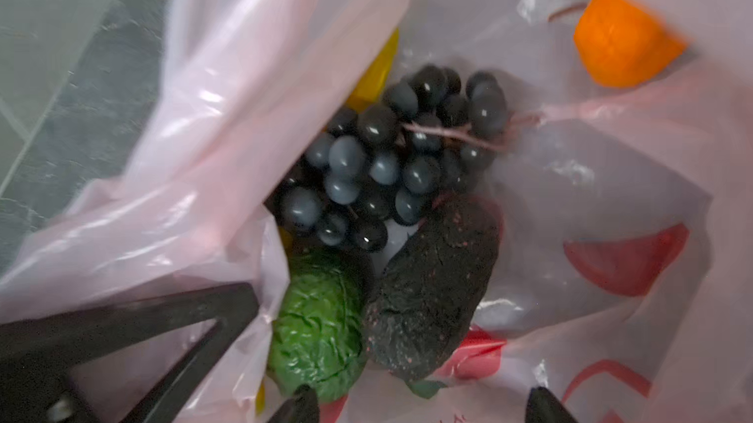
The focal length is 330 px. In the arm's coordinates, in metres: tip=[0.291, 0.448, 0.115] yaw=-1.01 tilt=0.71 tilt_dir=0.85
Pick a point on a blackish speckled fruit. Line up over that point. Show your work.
Blackish speckled fruit: at (431, 293)
Spot straight below the gripper: (448, 359)
Error right in the picture ≈ -0.006 m
Error up in the picture ≈ 0.026 m
Picture right, in the arm's axes = (cos(yaw), sin(yaw)) = (cos(-1.01), sin(-1.01)) = (0.532, -0.847)
Picture up, in the arm's axes = (-sin(yaw), cos(yaw)) = (0.847, 0.532)
Move = error right × picture right + error up × picture up = -0.006 × (0.532, -0.847) + 0.026 × (0.847, 0.532) = (0.019, 0.019) m
Goal = tip + move = (0.291, 0.448) + (0.019, 0.019) = (0.310, 0.467) m
Length of the move = √(0.019² + 0.019²) = 0.027 m
Lined up before the move (within 0.02 m)? 0.027 ≥ 0.02, so no
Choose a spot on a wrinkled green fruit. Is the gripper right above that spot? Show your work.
Wrinkled green fruit: at (317, 329)
Spot straight below the gripper: (448, 359)
Error right in the picture ≈ -0.061 m
Error up in the picture ≈ 0.011 m
Picture right, in the arm's axes = (cos(yaw), sin(yaw)) = (cos(-1.01), sin(-1.01)) = (0.532, -0.847)
Picture up, in the arm's axes = (-sin(yaw), cos(yaw)) = (0.847, 0.532)
Move = error right × picture right + error up × picture up = -0.061 × (0.532, -0.847) + 0.011 × (0.847, 0.532) = (-0.023, 0.058) m
Goal = tip + move = (0.291, 0.448) + (-0.023, 0.058) = (0.268, 0.506) m
Length of the move = √((-0.023)² + 0.058²) = 0.062 m
Lined up (within 0.02 m)? 0.062 ≥ 0.02, so no
